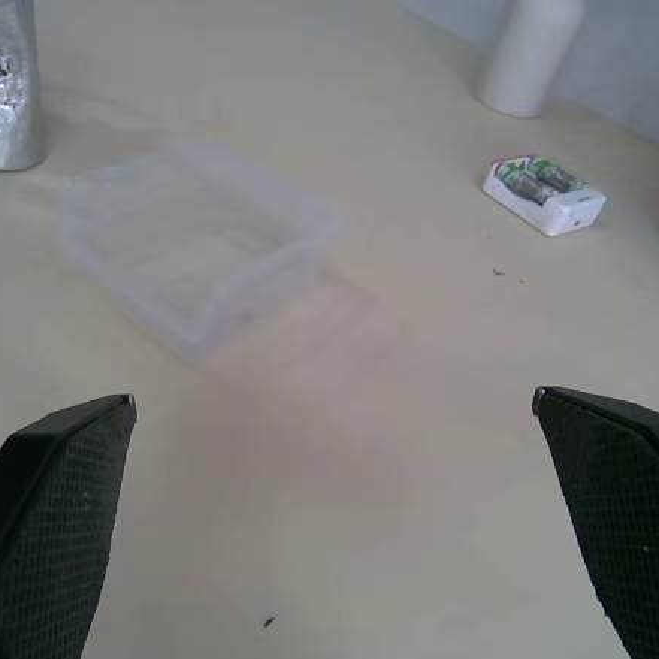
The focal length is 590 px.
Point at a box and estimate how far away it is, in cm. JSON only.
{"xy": [559, 208], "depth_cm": 42.7}
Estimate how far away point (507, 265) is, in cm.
39.0
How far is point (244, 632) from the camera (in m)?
0.154
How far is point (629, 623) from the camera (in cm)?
7.5
